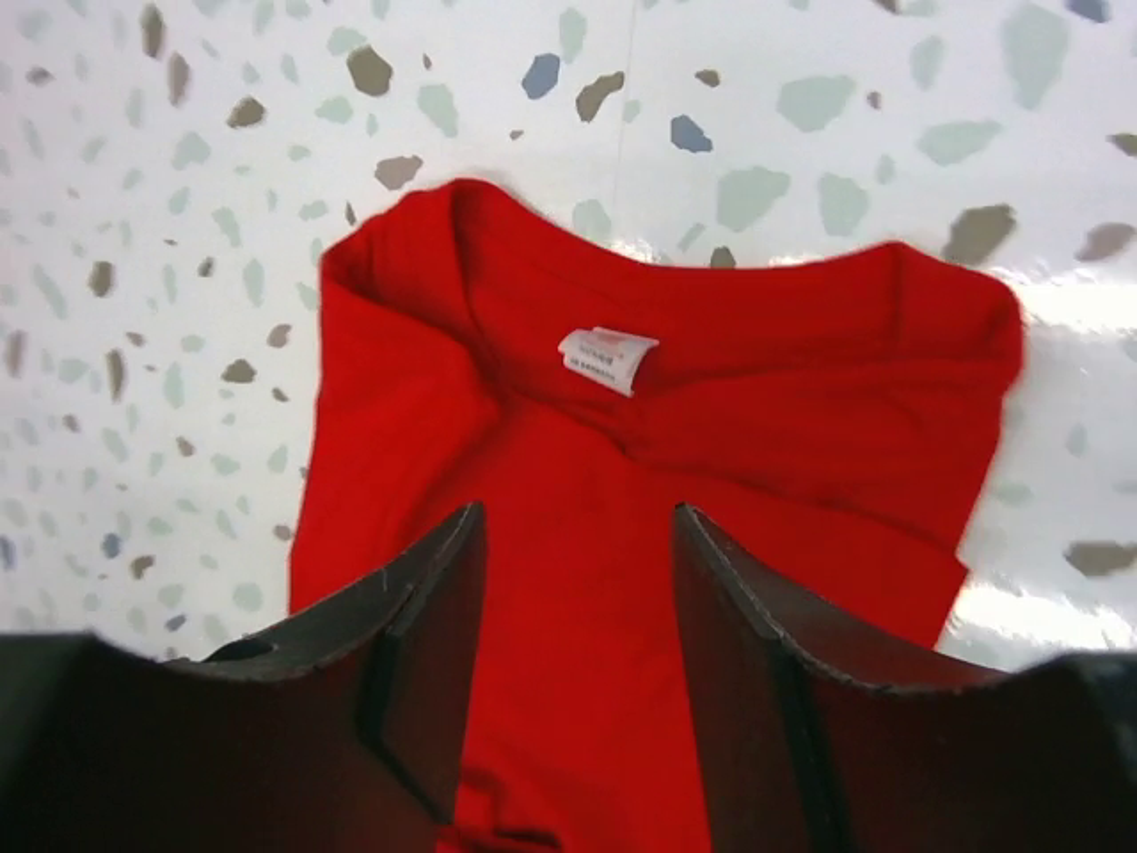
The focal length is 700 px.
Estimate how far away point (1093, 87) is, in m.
0.185
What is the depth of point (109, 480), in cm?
34.8
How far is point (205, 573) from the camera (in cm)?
33.4
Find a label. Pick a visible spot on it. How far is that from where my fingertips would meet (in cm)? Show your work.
Where the fingertips would meet: at (576, 522), depth: about 14.9 cm
Label: at (597, 354), depth: about 23.7 cm
Forward = object depth - fingertip depth = 23.7 - 14.9 = 8.8 cm
Right of the fingertips: about 0.6 cm
Down from the fingertips: about -4.6 cm
Total distance = sqrt(forward^2 + right^2 + down^2) = sqrt(8.8^2 + 0.6^2 + (-4.6)^2) = 9.9 cm
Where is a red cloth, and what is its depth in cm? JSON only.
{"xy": [814, 404], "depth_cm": 21.6}
